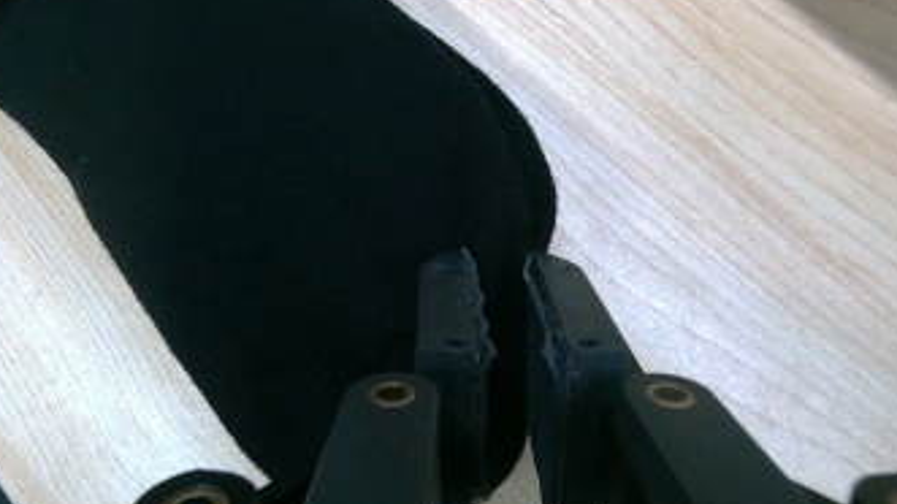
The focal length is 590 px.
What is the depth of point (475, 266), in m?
0.103
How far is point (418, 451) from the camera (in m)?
0.062
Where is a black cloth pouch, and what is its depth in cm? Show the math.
Position in the image: (288, 150)
Edge pixels: (129, 279), (442, 43)
Size in the image = √((442 - 129)² + (279 - 43)²) = 392 px
Real size ≈ 8.6 cm
Depth = focal length · real size / size in the image = 590 · 8.6 / 392 = 12.9 cm
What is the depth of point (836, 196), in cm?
12.9
